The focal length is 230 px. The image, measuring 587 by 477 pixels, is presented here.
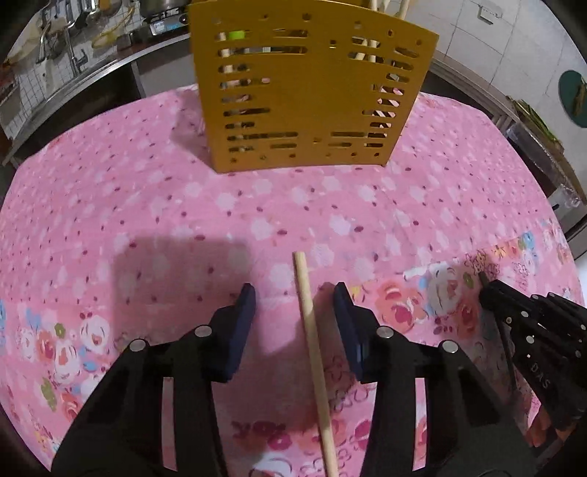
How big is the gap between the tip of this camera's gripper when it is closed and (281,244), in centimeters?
3.1

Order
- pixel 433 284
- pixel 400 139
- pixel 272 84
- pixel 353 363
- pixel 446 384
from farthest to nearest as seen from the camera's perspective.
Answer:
pixel 400 139 > pixel 433 284 > pixel 272 84 > pixel 353 363 > pixel 446 384

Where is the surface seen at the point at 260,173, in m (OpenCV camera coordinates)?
(-0.025, -0.047, 0.171)

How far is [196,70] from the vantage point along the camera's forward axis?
0.094 metres

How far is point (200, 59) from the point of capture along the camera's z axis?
0.288 ft

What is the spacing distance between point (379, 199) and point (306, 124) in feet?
0.259

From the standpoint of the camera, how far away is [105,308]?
0.106m

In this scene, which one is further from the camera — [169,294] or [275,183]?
[275,183]

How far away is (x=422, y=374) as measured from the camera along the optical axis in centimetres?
6.2

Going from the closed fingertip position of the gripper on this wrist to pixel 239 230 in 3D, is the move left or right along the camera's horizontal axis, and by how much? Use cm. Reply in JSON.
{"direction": "left", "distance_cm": 3.4}

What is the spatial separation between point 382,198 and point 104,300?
0.717ft

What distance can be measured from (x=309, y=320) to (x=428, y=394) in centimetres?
7.5

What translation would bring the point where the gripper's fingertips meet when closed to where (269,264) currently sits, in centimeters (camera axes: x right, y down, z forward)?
(-1.4, -1.7, 0.4)

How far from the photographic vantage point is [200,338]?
0.239 feet

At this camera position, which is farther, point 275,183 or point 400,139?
point 400,139

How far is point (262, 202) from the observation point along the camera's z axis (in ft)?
0.512

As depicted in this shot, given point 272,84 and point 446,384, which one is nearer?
point 446,384

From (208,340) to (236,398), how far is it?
0.176 feet

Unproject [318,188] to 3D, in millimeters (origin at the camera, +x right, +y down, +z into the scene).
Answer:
(19, -34, 167)

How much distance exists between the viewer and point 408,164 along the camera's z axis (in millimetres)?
192

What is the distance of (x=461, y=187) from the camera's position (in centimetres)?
18.7

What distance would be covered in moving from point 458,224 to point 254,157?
0.183 meters

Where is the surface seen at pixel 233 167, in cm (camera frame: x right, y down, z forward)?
(-4.6, -5.1, 16.6)

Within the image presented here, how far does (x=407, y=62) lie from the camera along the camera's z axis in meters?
0.102

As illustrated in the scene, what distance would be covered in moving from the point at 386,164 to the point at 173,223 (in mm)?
183

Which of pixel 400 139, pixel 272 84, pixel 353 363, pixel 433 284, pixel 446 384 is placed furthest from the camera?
pixel 400 139

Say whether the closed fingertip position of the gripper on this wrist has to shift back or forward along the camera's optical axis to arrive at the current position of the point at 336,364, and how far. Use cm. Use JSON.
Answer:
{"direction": "back", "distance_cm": 2.2}
